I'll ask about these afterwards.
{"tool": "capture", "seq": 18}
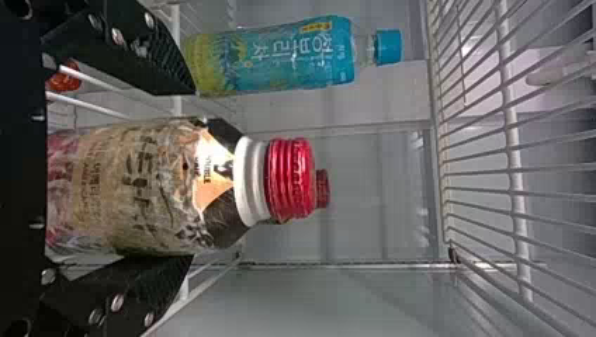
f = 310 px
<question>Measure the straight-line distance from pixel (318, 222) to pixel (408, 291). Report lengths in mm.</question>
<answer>172 millimeters</answer>
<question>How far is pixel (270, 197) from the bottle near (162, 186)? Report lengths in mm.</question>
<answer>43 millimeters</answer>
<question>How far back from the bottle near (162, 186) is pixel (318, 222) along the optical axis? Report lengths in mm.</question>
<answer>331 millimeters</answer>
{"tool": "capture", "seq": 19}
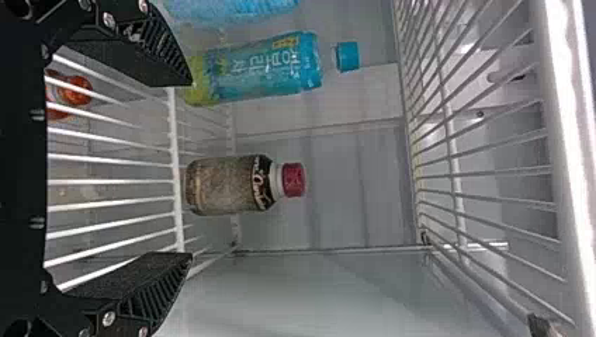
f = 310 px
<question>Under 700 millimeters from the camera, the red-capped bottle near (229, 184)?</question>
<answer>Yep</answer>
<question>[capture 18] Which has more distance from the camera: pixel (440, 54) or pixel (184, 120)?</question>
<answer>Pixel (440, 54)</answer>
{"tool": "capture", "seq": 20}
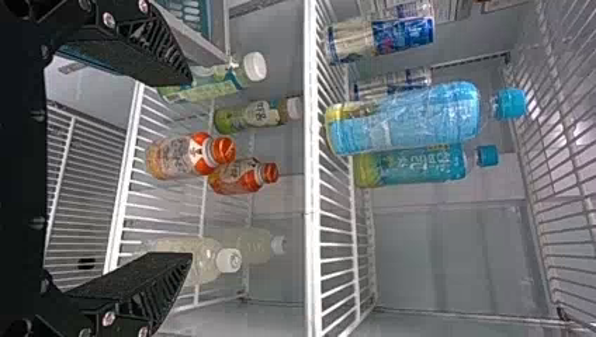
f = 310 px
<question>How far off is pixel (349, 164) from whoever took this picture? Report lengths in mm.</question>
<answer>472 millimeters</answer>
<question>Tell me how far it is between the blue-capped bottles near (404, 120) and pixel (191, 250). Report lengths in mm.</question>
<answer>305 millimeters</answer>
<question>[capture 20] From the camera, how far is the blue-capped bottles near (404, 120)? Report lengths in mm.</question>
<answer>326 millimeters</answer>
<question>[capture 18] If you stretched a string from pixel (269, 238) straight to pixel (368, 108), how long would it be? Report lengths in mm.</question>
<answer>237 millimeters</answer>
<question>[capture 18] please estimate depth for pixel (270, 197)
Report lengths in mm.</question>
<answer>130 millimeters</answer>
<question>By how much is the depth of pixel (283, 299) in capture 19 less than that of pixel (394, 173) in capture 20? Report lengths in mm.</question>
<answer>193 millimeters</answer>
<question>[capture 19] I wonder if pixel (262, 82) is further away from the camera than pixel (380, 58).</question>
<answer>Nope</answer>
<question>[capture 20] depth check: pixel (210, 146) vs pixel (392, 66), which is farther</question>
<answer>Pixel (392, 66)</answer>
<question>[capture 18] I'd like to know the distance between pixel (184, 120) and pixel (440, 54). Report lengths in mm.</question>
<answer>371 millimeters</answer>
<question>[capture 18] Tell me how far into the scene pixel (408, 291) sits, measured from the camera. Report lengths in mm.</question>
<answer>305 millimeters</answer>
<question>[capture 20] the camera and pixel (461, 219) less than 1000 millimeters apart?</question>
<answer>Yep</answer>
